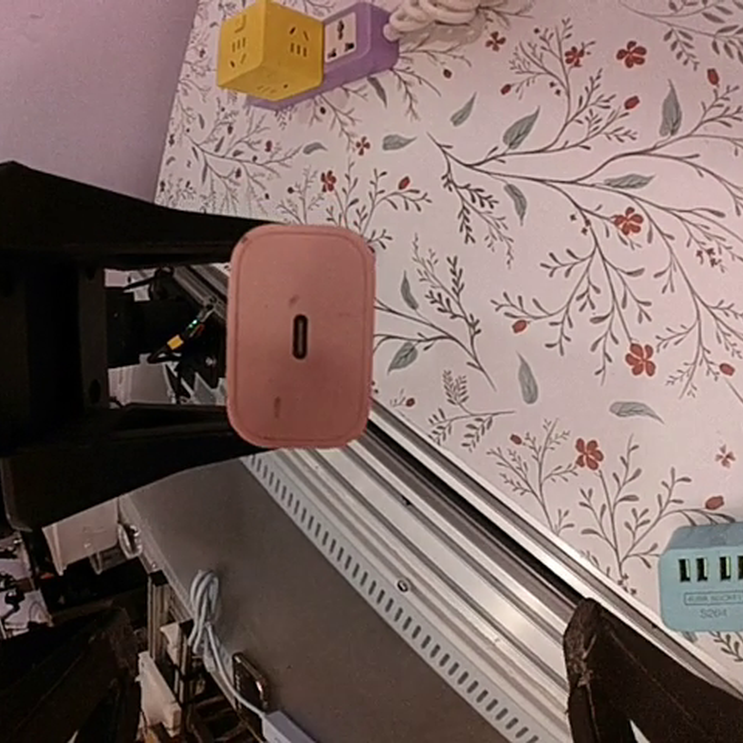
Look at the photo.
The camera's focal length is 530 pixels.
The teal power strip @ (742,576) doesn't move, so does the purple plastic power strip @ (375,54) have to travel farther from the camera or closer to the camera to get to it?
Closer.
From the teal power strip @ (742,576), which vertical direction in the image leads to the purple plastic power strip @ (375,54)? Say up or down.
Up.
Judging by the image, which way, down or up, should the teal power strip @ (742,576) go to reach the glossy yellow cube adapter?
Up.
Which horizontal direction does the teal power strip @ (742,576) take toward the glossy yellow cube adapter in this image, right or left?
Left.
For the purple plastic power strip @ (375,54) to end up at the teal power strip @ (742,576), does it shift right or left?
Right.
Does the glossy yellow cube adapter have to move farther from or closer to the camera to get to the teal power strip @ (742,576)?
Closer.
